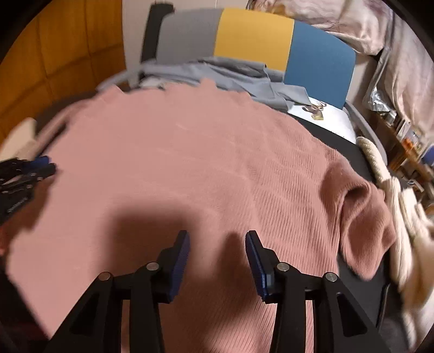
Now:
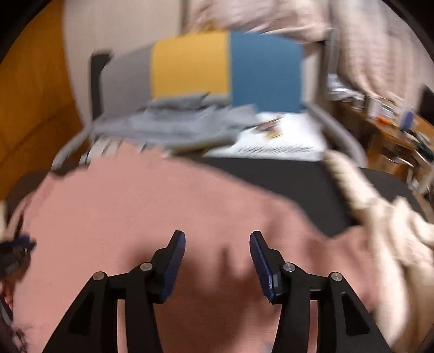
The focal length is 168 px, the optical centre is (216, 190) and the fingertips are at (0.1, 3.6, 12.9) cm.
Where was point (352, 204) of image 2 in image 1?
[378, 177]
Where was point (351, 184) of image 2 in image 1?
[379, 165]
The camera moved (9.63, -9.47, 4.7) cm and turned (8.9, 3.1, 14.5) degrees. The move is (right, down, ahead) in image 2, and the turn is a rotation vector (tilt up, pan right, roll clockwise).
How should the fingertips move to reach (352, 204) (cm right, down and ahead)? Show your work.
In image 1: (378, 177)
Lens distortion: too large to triangulate
Depth ≈ 20.1 cm
Right of the camera ≈ 21.6 cm
Down from the camera ≈ 2.2 cm
Offset = (right, down, depth) - fingertips = (21.6, 2.2, 20.1) - (0.1, 3.6, 12.9) = (21.5, -1.4, 7.2) cm
Would closing now pinch that exact spot? no
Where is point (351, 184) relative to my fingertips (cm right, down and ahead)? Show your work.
In image 1: (379, 165)
Lens distortion: too large to triangulate
Depth ≈ 21.8 cm
Right of the camera ≈ 23.0 cm
Down from the camera ≈ -1.0 cm
Offset = (right, down, depth) - fingertips = (23.0, -1.0, 21.8) - (0.1, 3.6, 12.9) = (22.9, -4.6, 8.9) cm
Would closing now pinch that exact spot? no
